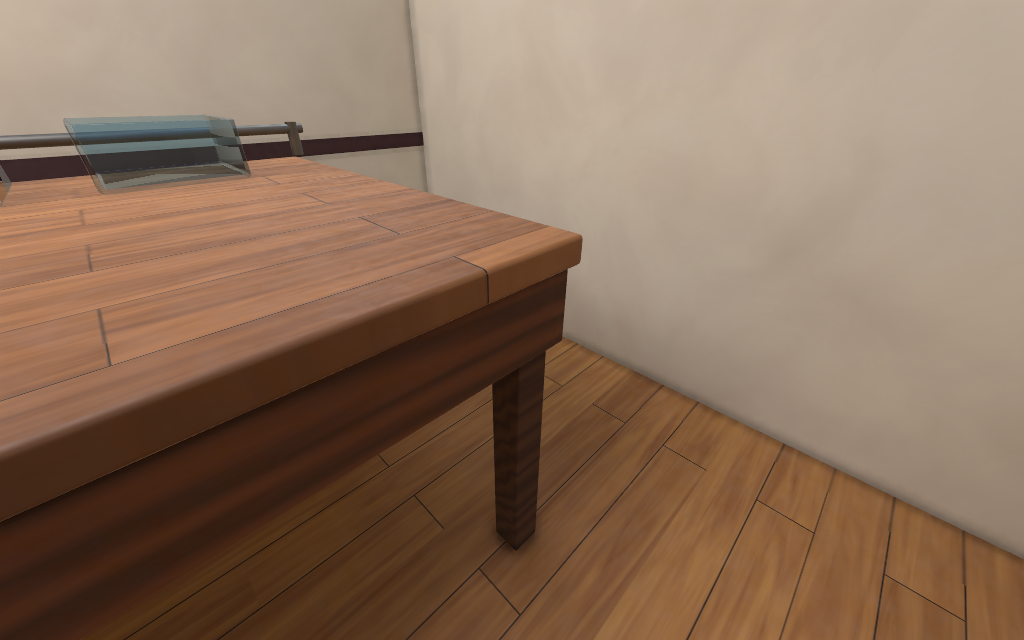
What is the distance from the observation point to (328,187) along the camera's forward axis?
87.0 centimetres

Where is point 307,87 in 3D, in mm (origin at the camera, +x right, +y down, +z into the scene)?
(-791, -900, 1502)

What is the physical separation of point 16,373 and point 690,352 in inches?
55.34

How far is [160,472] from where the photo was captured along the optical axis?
0.301m

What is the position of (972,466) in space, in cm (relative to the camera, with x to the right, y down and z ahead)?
(106.9, 34.0, 90.2)

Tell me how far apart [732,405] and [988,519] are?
56.8cm

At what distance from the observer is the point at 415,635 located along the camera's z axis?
2.510 ft

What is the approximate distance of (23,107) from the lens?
1.058 metres

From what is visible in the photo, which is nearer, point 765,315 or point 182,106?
point 765,315

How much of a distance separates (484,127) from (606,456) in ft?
4.390

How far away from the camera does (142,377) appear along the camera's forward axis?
288 mm

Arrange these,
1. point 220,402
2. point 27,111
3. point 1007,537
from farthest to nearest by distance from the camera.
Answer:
1. point 27,111
2. point 1007,537
3. point 220,402

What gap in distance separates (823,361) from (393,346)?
3.772 feet

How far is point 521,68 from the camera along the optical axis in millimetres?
1376

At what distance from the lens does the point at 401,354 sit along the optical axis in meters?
0.430

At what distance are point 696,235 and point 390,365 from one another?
3.424 feet

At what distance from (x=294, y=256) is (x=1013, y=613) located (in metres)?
1.516

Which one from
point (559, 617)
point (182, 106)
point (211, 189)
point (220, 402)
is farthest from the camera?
point (182, 106)

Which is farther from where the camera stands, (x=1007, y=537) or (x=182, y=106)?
(x=182, y=106)

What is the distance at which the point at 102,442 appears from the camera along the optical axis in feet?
0.856

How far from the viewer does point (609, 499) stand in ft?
3.359

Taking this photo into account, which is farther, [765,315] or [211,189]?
[765,315]

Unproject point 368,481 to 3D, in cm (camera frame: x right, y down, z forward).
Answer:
(-39.5, 44.4, 106.8)
